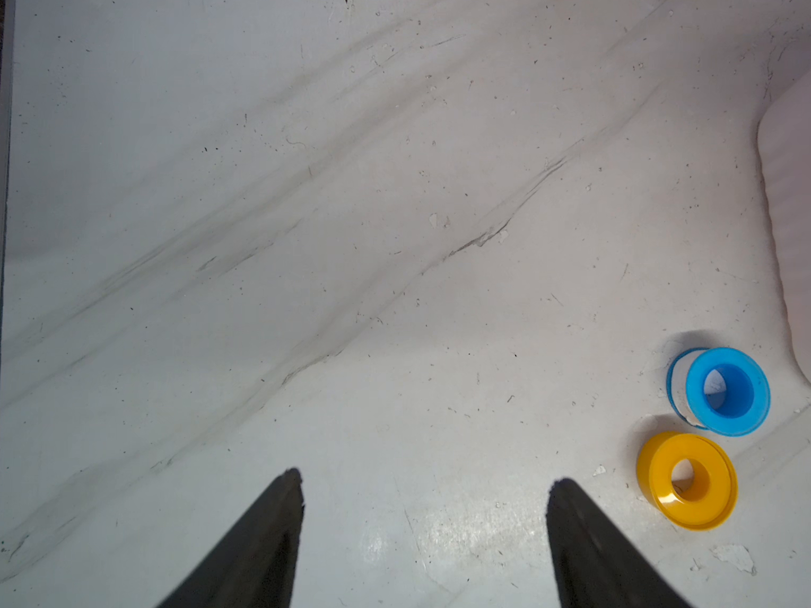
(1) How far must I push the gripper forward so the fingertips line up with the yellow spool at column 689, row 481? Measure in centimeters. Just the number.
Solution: 10.4
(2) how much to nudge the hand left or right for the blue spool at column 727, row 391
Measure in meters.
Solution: 0.207 right
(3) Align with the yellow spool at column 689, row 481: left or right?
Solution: right
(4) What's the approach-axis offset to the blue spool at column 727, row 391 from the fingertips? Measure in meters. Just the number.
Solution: 0.136
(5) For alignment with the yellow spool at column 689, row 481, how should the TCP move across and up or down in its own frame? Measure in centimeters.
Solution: 17.5 right, then 13.1 down
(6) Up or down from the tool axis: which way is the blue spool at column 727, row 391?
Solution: down
